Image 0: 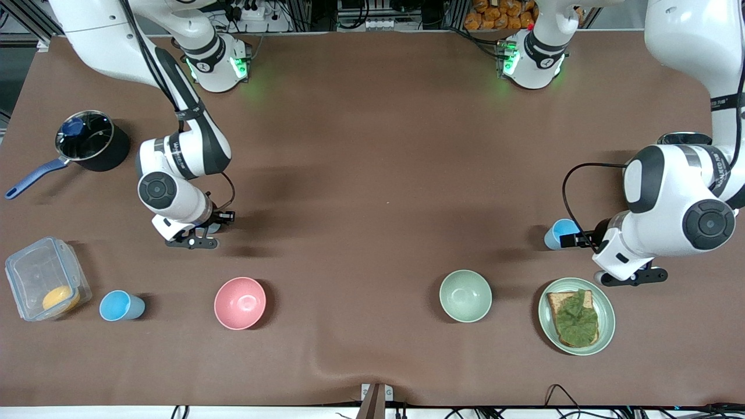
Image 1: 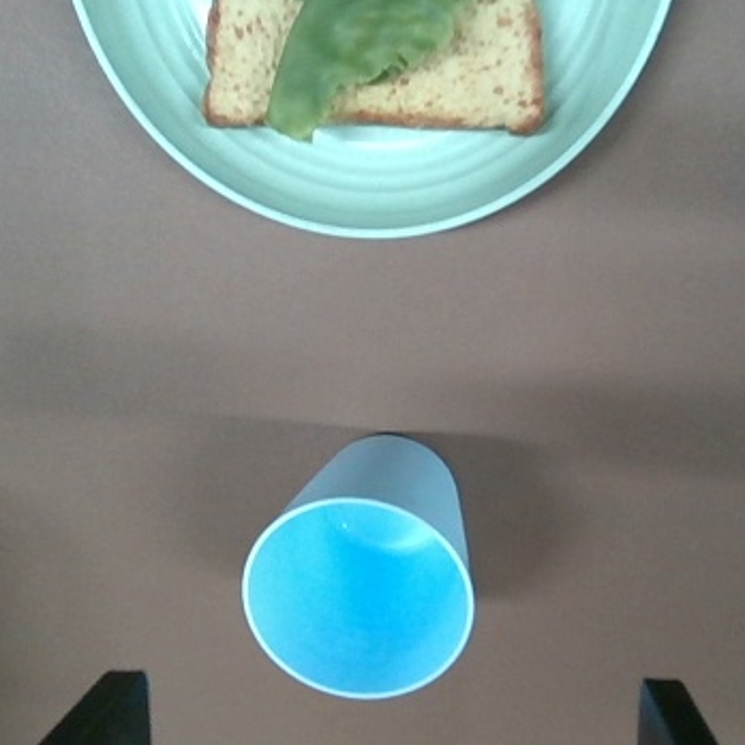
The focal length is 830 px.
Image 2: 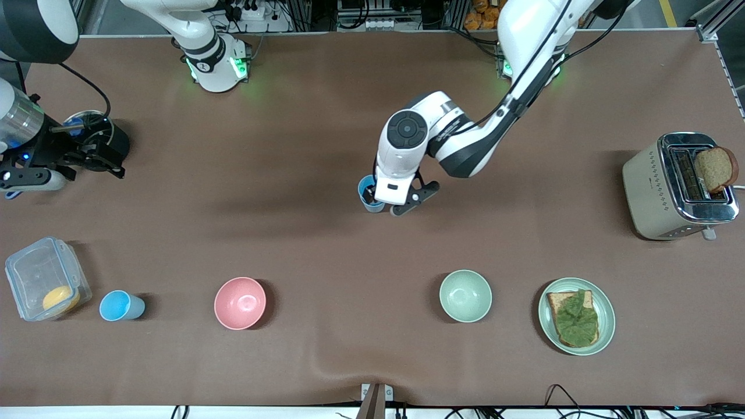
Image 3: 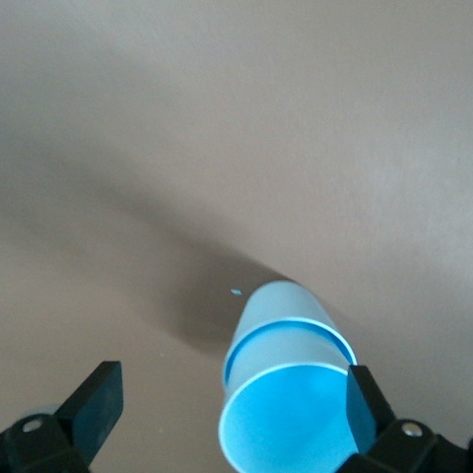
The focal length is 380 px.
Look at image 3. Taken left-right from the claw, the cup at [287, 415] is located 2.5 centimeters to the right.
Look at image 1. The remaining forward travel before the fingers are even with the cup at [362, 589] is 16.8 centimeters.
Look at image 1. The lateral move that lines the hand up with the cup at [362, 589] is 2.4 centimeters to the left.
